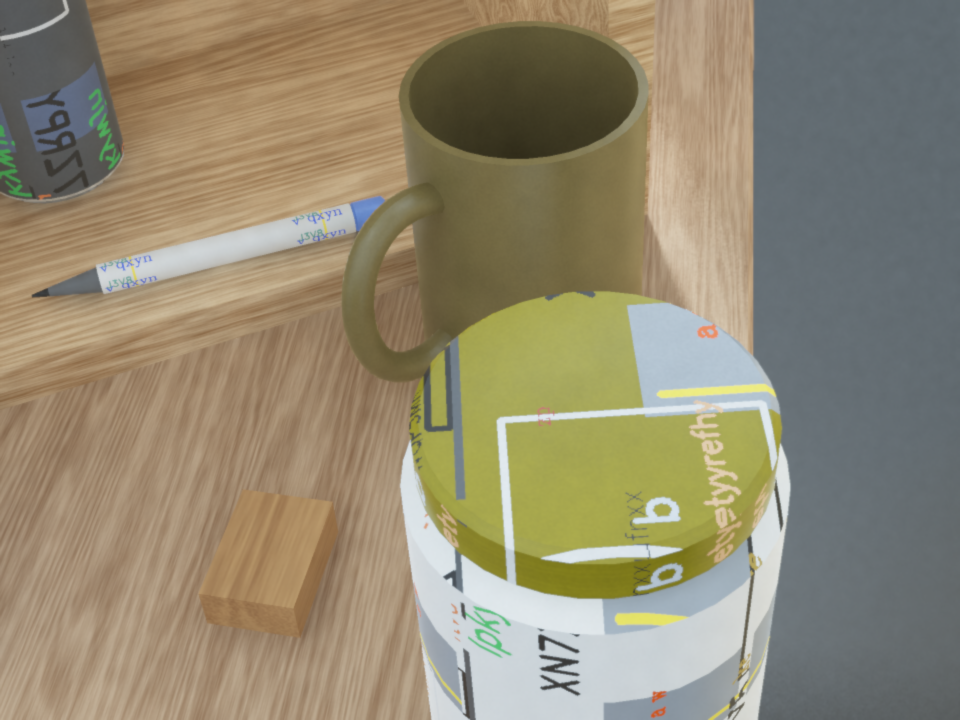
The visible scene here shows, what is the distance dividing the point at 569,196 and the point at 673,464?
153mm

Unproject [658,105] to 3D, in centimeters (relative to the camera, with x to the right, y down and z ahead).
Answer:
(7.4, -10.5, 62.0)

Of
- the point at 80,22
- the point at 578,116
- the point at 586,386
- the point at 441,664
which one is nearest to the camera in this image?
the point at 586,386

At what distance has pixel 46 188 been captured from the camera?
556 millimetres

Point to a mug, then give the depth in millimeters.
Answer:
[502,205], 433 millimeters

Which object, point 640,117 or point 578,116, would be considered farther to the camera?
point 578,116

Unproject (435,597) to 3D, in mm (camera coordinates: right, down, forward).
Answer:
(-9, 50, 314)

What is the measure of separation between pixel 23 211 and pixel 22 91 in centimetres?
5.4

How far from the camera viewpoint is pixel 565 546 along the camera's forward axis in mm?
283

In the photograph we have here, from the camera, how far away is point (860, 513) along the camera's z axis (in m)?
1.333

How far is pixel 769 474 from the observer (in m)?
0.295

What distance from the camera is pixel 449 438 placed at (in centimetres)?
30.4

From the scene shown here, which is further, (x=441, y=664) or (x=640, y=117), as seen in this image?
(x=640, y=117)

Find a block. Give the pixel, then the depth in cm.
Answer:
[269, 563], 44.2 cm

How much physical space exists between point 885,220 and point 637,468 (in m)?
1.391

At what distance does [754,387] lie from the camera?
0.310 metres

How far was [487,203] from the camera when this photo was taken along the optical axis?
43.4cm

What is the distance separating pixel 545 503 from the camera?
291mm

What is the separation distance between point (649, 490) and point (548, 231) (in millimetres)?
162
